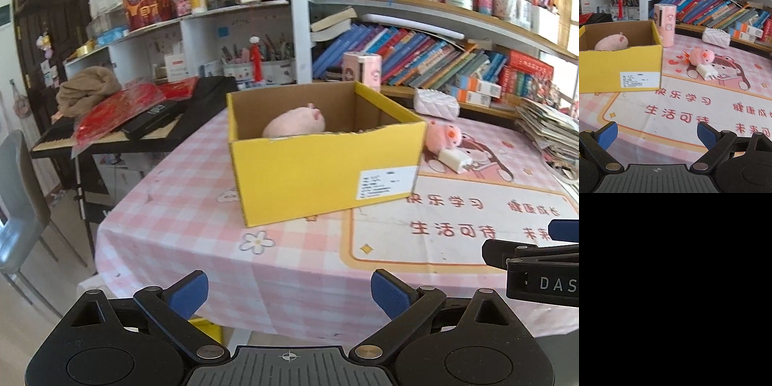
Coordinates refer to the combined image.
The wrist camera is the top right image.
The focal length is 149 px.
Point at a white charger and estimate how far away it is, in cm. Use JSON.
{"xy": [707, 72], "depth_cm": 38.5}
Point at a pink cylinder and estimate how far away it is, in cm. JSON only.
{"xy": [665, 25], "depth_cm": 49.6}
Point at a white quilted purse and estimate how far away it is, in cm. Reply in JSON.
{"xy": [716, 37], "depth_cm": 56.7}
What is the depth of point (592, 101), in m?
0.319
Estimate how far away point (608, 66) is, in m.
0.297
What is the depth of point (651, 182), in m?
0.047
